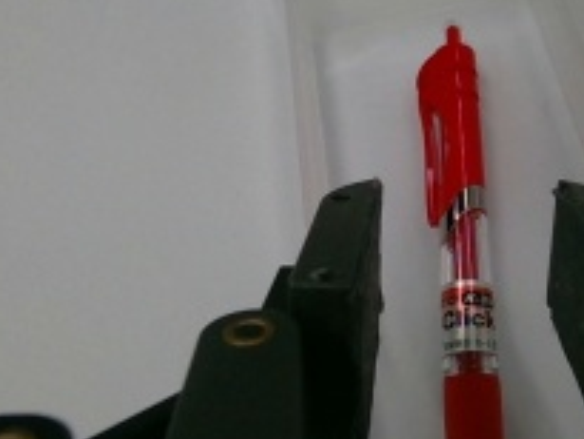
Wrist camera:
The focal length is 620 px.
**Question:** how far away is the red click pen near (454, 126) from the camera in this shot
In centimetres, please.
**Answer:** 14.7 centimetres

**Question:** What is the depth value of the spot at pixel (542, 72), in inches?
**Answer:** 6.3 inches

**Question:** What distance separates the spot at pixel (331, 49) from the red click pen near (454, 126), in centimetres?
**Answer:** 5.5 centimetres

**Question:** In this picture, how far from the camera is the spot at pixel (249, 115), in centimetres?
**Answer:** 18.3 centimetres

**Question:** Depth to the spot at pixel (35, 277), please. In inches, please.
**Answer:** 7.0 inches

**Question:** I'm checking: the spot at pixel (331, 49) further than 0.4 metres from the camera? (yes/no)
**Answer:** no

